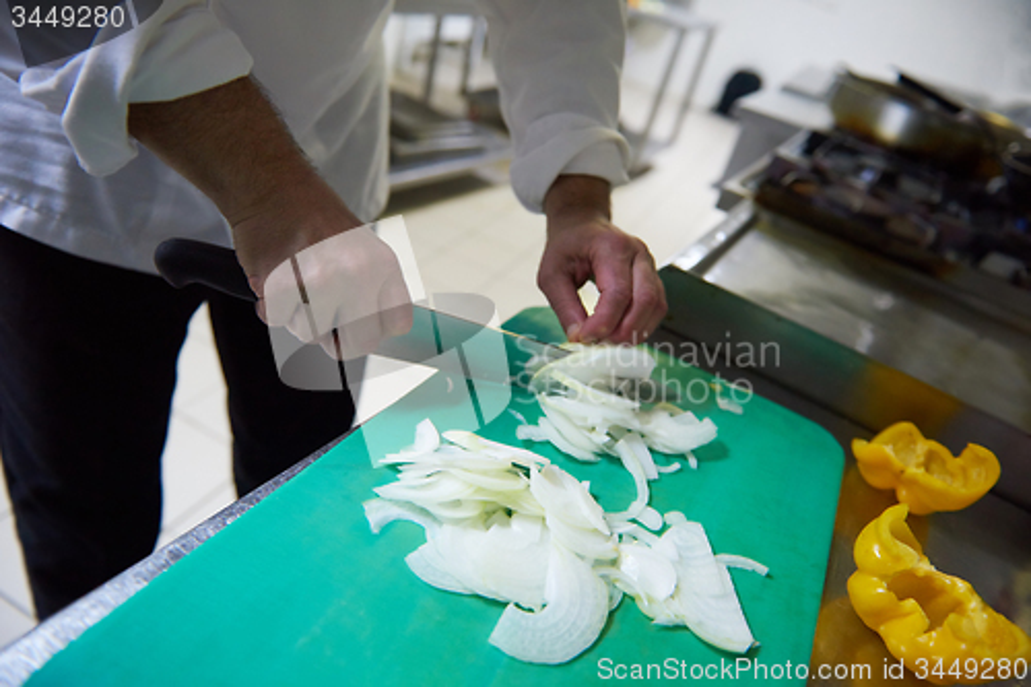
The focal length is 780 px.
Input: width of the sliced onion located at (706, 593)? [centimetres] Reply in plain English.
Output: In reality, the sliced onion located at (706, 593) is 3.5 centimeters wide.
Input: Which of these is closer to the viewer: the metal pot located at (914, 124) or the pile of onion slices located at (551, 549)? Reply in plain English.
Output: For the metal pot located at (914, 124) versus the pile of onion slices located at (551, 549), closer to the camera is the pile of onion slices.
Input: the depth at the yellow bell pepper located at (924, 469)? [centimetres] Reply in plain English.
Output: The distance between the lens and the yellow bell pepper located at (924, 469) is 48.7 centimeters.
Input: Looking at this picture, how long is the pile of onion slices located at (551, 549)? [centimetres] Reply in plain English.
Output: Judging from the image, the pile of onion slices located at (551, 549) is about 20.7 centimeters long.
